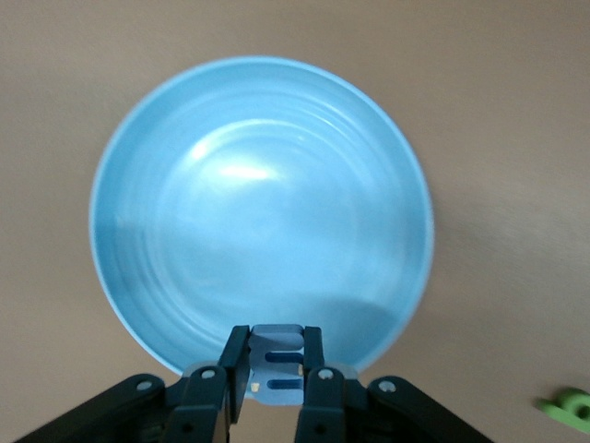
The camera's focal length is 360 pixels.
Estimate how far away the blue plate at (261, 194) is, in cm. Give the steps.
Real span ≈ 19.7 cm
Edges: (90, 216), (430, 211)
Apparent span = √((430 - 90)² + (216 - 211)²) = 340 px
Depth = focal length × real span / apparent span = 360 × 19.7 / 340 = 20.9 cm
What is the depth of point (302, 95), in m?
0.205
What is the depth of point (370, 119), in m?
0.200
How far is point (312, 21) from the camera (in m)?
0.213
